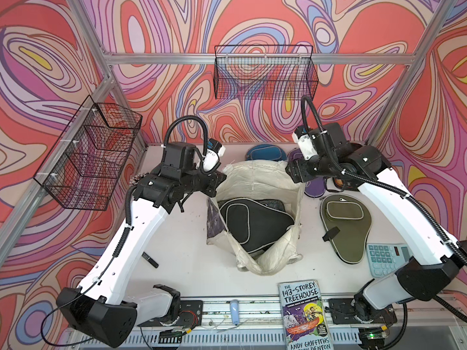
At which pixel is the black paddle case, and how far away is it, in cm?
(254, 225), 83.4 cm
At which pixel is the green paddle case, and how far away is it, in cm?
(340, 210), 98.1 cm
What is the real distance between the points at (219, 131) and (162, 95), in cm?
31.2
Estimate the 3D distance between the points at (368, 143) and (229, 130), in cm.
73.1
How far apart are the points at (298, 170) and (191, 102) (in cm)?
66.9
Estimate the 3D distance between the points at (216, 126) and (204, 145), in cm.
60.8
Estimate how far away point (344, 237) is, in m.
0.89
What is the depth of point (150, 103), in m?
1.07
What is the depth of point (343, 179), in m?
0.49
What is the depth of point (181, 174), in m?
0.53
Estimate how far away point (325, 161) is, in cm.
55.8
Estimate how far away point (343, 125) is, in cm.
119.5
